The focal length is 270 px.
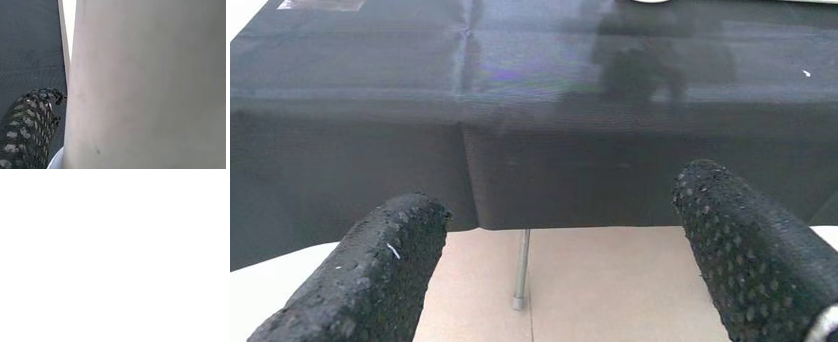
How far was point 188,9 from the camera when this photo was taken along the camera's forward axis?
1.68 inches

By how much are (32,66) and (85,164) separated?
146 mm

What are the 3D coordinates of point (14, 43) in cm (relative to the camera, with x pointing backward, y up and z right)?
(-20.1, 3.1, -7.5)

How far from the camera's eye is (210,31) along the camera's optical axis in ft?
0.143

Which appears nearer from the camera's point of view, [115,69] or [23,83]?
[115,69]

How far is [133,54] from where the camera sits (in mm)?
47

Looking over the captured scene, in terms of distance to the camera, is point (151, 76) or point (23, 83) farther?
point (23, 83)

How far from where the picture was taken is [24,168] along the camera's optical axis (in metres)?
0.063

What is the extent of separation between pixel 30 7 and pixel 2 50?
0.203 ft

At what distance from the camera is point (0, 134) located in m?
0.065

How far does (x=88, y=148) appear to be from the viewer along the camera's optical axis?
55 mm

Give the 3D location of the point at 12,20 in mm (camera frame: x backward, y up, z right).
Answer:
(-218, 54, -84)

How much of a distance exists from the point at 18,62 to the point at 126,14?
0.160 m

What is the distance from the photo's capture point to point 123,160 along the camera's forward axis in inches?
2.13

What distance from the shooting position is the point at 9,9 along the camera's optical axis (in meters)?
0.228

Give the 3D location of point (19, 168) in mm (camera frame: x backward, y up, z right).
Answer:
(-61, -20, -22)

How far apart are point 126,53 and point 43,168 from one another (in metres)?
0.043

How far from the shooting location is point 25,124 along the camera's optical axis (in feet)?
0.231

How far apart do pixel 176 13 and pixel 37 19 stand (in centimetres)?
20.3

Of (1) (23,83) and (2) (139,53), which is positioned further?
(1) (23,83)
